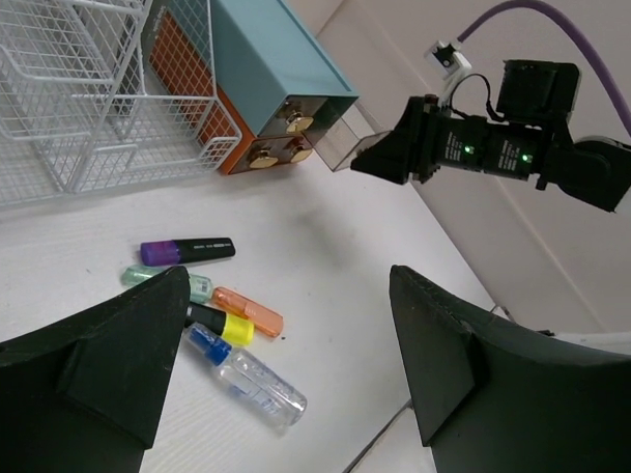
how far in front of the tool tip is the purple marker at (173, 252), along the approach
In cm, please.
~15.6 cm.
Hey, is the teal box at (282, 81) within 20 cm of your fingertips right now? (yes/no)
No.
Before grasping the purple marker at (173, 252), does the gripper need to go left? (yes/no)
Yes.
